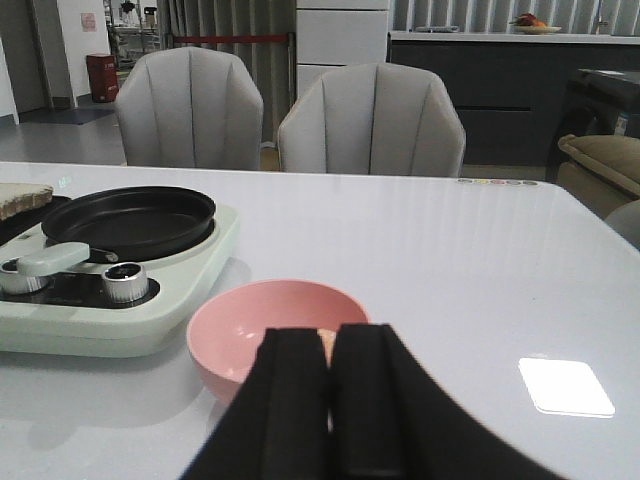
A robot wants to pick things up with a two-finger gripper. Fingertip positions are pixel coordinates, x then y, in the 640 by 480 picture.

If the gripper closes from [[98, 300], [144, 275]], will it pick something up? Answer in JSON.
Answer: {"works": true}

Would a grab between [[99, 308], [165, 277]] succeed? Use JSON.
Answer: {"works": true}

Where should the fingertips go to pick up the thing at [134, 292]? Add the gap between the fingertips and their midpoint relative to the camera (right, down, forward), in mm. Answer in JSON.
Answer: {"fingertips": [[88, 294], [162, 282]], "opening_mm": 55, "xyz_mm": [-151, 47, 392]}

